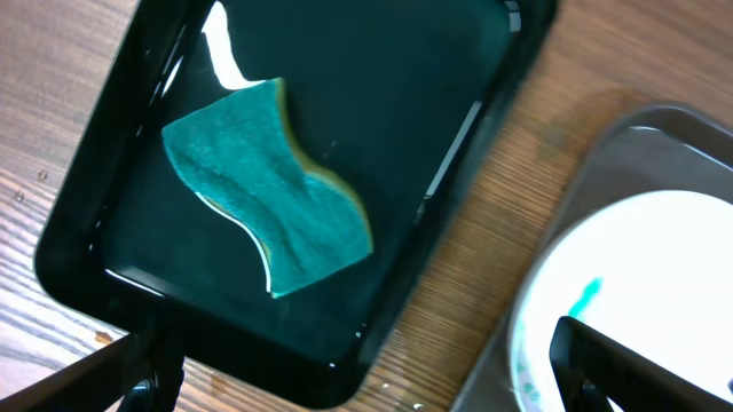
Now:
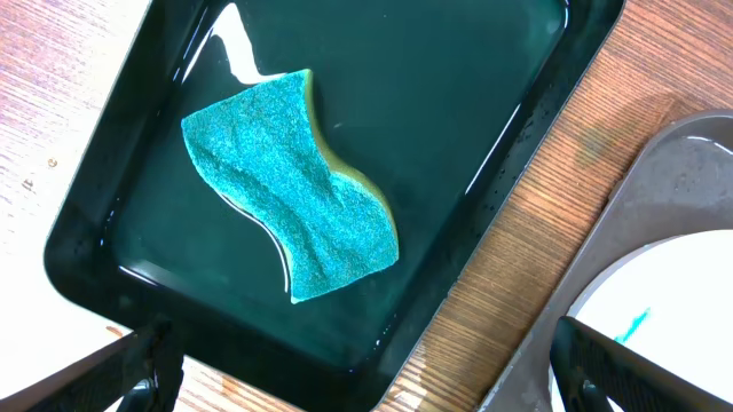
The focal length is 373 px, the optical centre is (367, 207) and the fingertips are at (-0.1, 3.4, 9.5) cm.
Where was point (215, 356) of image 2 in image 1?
[201, 352]
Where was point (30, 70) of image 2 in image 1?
[20, 90]
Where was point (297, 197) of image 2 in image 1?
[273, 196]
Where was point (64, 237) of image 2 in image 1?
[54, 245]
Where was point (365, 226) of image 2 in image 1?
[339, 220]
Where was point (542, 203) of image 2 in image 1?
[507, 195]
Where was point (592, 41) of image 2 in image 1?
[535, 42]
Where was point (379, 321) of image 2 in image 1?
[357, 312]
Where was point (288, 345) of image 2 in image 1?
[270, 339]
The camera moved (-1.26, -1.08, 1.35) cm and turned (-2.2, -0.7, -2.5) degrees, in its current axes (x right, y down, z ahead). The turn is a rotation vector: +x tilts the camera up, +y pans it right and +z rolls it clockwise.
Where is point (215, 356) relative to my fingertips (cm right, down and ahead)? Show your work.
Same point in image 1: (201, 352)
Lens distortion: small
Without the rotation = (201, 352) rotated by (2.2, 0.7, 2.5) degrees = (203, 328)
Shift in y = 328 - 356 = -28 px
Pixels from centre = 328 - 207 = 121 px
Depth = (focal length · move down - pixels from centre · move ahead) / shift = (373 · (-1.08) - 121 · 1.35) / (-28) = (-402.84 - 163.35) / (-28) = -566.19 / (-28) = 20.2 cm
Right of the camera = (x - centre x) · depth / focal length = (215 - 367) · 20.2 / 373 = -8.2 cm
Down from the camera = (y - centre y) · depth / focal length = (356 - 207) · 20.2 / 373 = 8.1 cm
From the fingertips = (right, down, depth) - fingertips = (-8.2, 8.1, 20.2) - (-0.1, 3.4, 9.5) = (-8.1, 4.7, 10.7) cm
If I closed now, would that point be between the fingertips? no
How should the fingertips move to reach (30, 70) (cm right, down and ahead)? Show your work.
Same point in image 1: (20, 90)
Lens distortion: small
Without the rotation = (20, 90) rotated by (2.2, 0.7, 2.5) degrees = (30, 60)
Shift in y = 60 - 70 = -10 px
Pixels from centre = 60 - 207 = -147 px
Depth = (focal length · move down - pixels from centre · move ahead) / shift = (373 · (-1.08) - (-147) · 1.35) / (-10) = (-402.84 - (-198.45)) / (-10) = -204.39 / (-10) = 20.4 cm
Right of the camera ≈ -18.6 cm
Down from the camera ≈ -7.6 cm
From the fingertips = (right, down, depth) - fingertips = (-18.6, -7.6, 20.4) - (-0.1, 3.4, 9.5) = (-18.5, -11.0, 10.9) cm
If I closed now, would that point be between the fingertips? no
